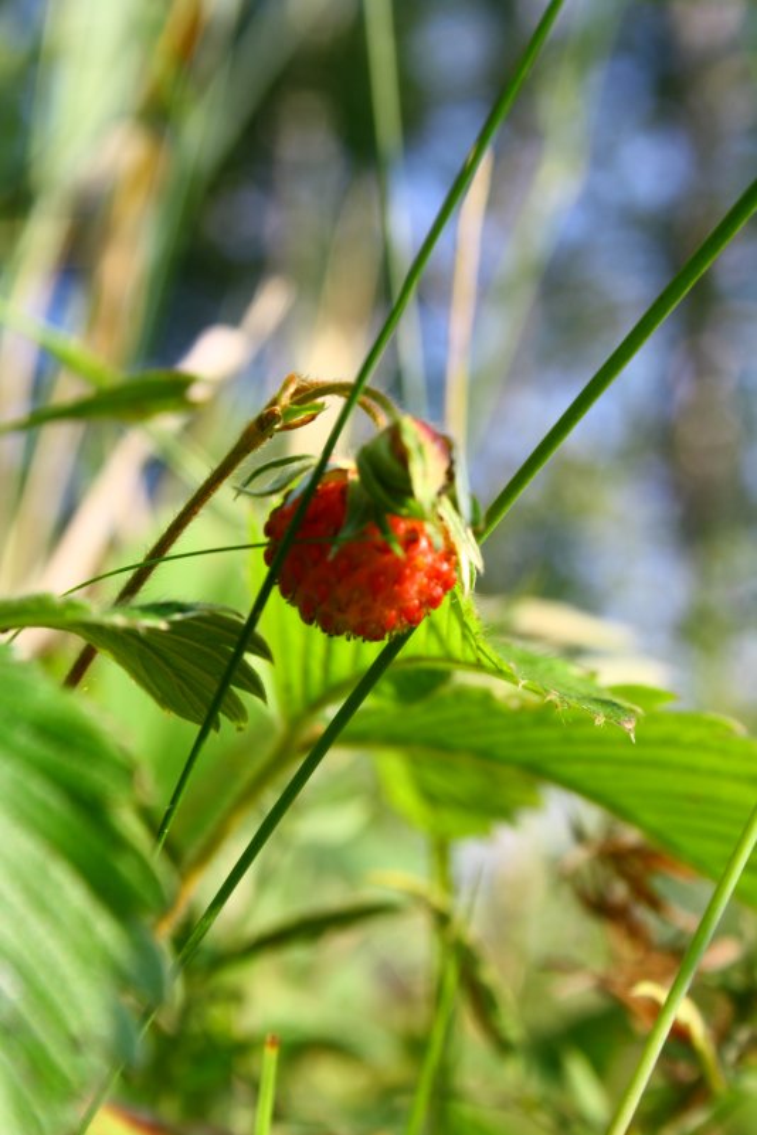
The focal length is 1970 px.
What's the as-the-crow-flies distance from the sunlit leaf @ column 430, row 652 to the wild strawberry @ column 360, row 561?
26 millimeters.
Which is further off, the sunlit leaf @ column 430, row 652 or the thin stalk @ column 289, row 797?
The sunlit leaf.
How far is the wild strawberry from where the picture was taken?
119 millimeters.
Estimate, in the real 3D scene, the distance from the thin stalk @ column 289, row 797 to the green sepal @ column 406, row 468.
21 millimeters.
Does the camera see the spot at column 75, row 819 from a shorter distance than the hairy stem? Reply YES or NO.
YES.
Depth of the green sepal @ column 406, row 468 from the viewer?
116 millimeters.
